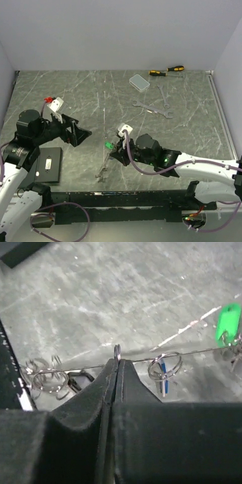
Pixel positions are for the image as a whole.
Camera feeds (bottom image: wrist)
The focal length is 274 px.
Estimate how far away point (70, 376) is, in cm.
28.9
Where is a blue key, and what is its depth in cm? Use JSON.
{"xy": [164, 370], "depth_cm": 26.9}
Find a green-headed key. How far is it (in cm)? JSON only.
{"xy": [228, 325], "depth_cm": 25.5}
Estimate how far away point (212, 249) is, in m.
0.297
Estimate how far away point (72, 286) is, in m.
0.321
